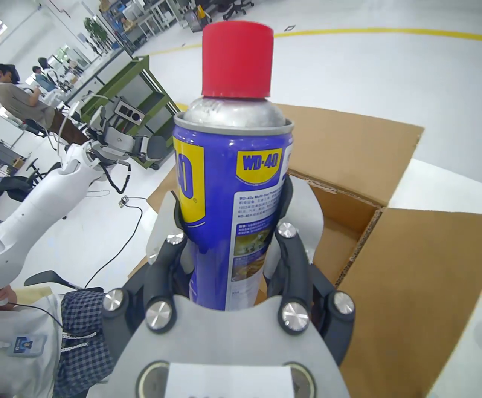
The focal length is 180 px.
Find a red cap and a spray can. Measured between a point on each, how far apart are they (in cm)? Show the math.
Red cap: pixel (236, 49), depth ~ 6.5 cm
Spray can: pixel (233, 141), depth ~ 7.0 cm
Difference in the image plane ~ 3.4 cm
Depth difference = 7.0 - 6.5 = 0.5 cm
Distance = sqrt(difference in the image plane**2 + depth difference**2) = sqrt(3.4**2 + 0.5**2) = 3.4 cm
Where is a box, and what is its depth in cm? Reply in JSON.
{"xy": [409, 268], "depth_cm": 15.9}
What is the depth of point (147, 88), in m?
1.615
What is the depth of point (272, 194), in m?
0.087
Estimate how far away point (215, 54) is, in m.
0.068
